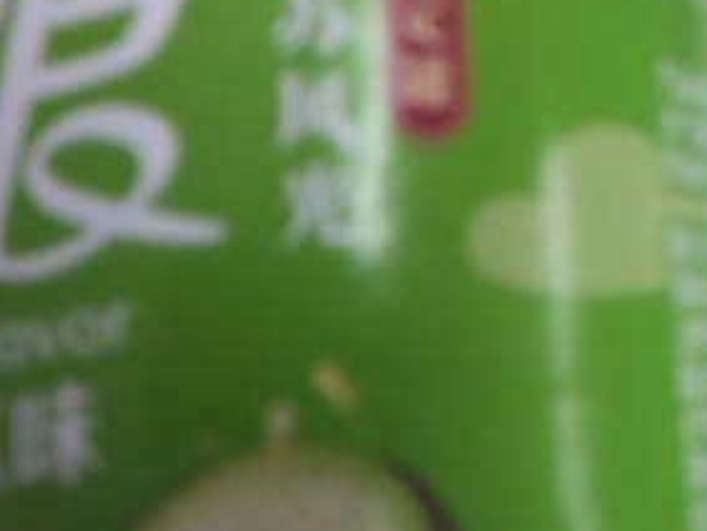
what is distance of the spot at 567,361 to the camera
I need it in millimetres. around 61 millimetres
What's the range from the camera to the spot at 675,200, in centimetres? around 6.6 centimetres
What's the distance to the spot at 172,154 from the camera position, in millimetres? around 62 millimetres
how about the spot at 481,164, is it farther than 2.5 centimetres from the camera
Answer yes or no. yes
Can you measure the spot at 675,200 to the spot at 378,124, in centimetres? around 1.9 centimetres
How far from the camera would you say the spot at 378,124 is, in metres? around 0.060 metres
